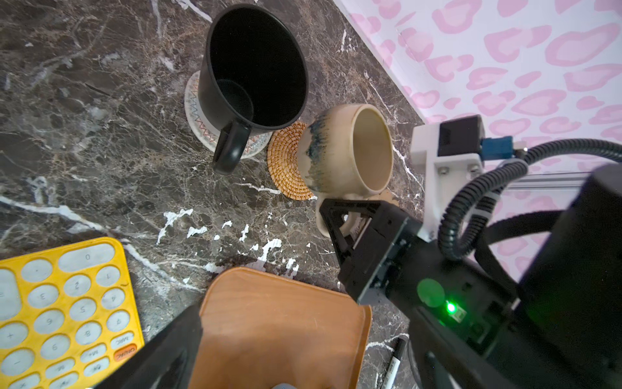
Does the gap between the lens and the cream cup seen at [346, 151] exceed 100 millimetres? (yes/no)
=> Yes
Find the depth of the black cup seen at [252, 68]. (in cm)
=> Close to 23.2 centimetres.
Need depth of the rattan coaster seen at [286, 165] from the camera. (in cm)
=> Looks like 30.8 centimetres.
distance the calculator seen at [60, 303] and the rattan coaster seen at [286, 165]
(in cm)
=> I get 24.9 centimetres.
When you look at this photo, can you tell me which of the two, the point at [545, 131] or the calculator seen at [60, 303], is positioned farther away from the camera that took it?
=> It would be the point at [545, 131].
